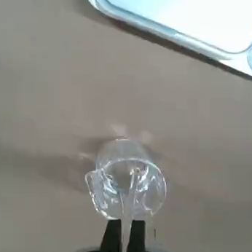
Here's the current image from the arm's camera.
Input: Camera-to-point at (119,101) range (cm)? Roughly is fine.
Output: 27
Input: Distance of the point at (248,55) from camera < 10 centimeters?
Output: No.
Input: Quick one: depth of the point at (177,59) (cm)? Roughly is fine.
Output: 27
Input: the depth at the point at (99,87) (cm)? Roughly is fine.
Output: 27
